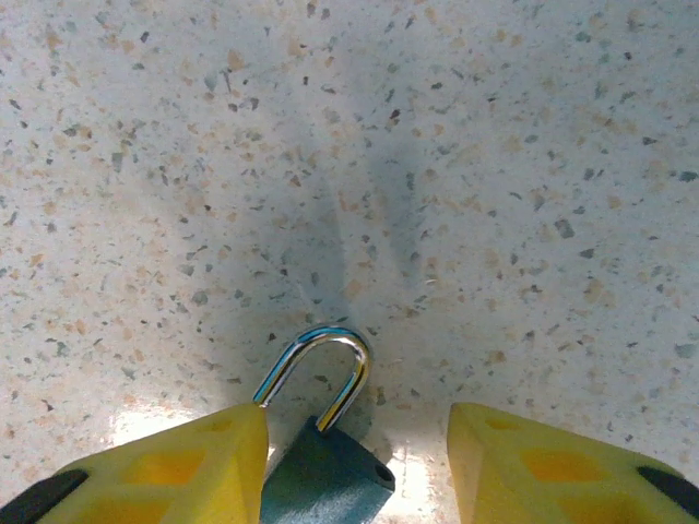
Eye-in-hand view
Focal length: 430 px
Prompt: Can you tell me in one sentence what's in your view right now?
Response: A dark blue-green padlock with a silver shackle is on a pale speckled surface, with a yellow gripper finger on either side of it.

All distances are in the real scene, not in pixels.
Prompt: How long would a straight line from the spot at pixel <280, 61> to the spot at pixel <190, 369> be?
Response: 7.3 cm

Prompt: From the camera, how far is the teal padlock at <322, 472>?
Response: 8.9 cm

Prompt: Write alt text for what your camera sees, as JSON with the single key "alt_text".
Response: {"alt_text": "A dark teal padlock with a shiny metal shackle lies on a speckled pale surface between two yellow gripper fingers."}

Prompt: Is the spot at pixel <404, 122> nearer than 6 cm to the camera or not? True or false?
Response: false

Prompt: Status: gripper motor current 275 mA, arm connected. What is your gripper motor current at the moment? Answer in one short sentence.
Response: My gripper motor current is 275 mA.

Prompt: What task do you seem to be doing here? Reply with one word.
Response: Grasping

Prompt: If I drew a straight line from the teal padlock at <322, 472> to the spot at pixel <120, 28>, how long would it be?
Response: 10.4 cm

